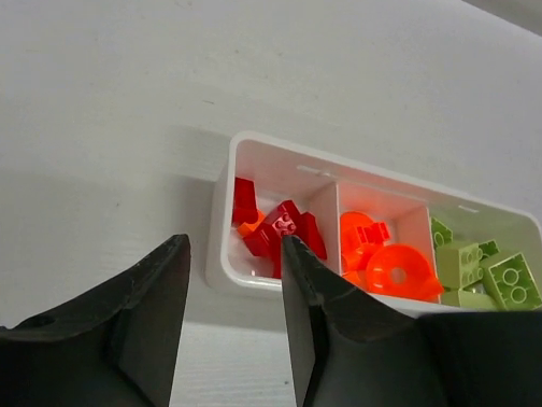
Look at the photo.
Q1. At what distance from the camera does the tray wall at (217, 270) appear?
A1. around 0.237 m

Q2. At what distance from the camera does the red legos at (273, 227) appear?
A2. around 0.290 m

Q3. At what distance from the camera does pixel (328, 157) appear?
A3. around 0.286 m

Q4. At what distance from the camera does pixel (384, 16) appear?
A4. around 0.488 m

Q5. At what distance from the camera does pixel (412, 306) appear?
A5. around 0.270 m

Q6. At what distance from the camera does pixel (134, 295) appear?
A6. around 0.089 m

